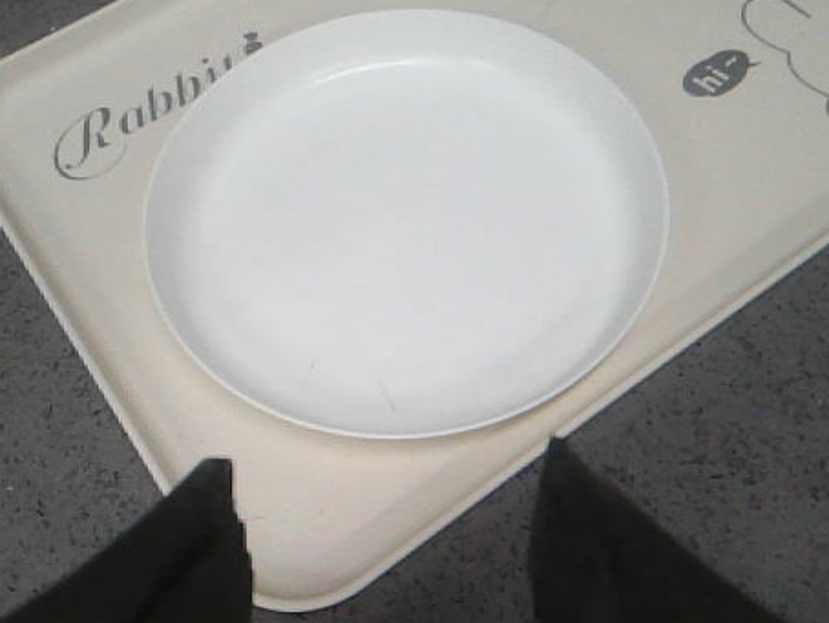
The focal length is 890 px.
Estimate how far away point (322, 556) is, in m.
0.27
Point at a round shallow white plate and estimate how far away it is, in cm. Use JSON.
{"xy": [406, 216], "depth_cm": 33.2}
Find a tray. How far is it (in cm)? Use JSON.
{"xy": [784, 139], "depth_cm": 33.7}
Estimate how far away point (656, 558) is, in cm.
9.0
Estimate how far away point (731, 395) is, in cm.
28.9
